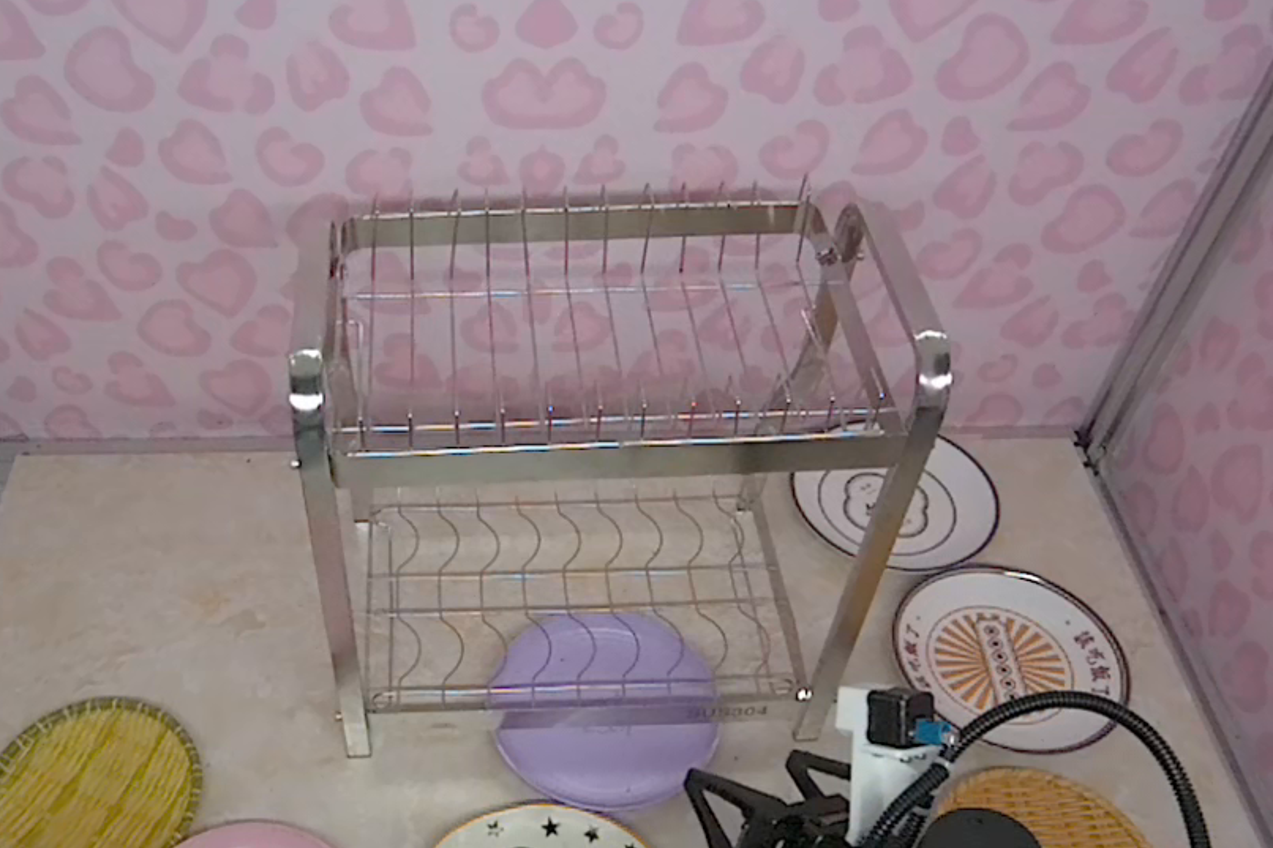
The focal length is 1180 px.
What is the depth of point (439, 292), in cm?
114.1
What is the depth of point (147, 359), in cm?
118.1
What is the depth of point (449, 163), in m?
1.028
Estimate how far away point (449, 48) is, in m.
0.951
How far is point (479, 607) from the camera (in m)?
1.043
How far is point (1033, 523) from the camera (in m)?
1.167
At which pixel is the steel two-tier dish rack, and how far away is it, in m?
(567, 405), 1.243 m
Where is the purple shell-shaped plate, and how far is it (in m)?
(599, 706), 1.035 m
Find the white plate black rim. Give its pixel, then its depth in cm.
(954, 509), 116.2 cm
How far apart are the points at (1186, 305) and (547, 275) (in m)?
0.597
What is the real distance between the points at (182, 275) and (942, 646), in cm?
77.6
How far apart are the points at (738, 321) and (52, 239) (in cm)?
64.4
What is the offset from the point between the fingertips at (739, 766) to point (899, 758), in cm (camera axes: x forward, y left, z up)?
-11.1, -6.6, 2.6
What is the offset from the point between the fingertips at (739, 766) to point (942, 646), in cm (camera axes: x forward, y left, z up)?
28.2, -24.5, 5.5
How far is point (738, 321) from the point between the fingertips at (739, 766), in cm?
51.4
